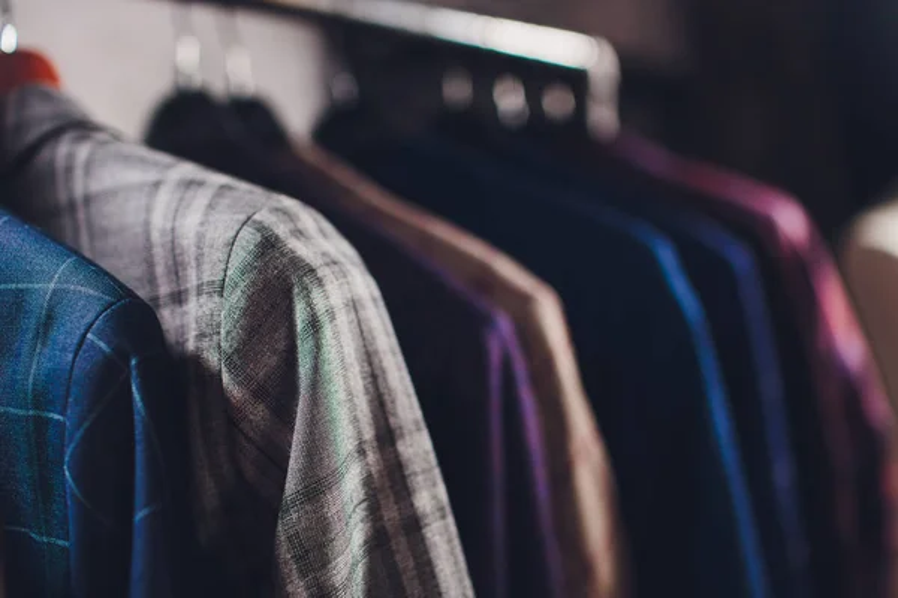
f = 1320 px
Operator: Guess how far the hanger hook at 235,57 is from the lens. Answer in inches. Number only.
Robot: 39.7
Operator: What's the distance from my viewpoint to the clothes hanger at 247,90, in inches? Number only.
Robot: 37.9
